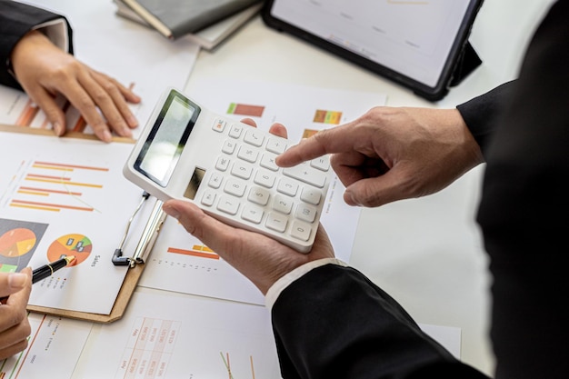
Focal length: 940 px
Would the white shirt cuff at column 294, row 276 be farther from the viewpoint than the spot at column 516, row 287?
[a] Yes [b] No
[a] Yes

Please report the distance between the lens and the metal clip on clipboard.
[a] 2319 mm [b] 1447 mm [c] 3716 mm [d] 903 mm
[d] 903 mm

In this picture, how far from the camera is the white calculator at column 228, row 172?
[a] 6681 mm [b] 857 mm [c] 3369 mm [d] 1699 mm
[b] 857 mm

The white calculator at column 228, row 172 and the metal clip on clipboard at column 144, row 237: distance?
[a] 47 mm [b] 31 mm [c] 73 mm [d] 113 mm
[d] 113 mm

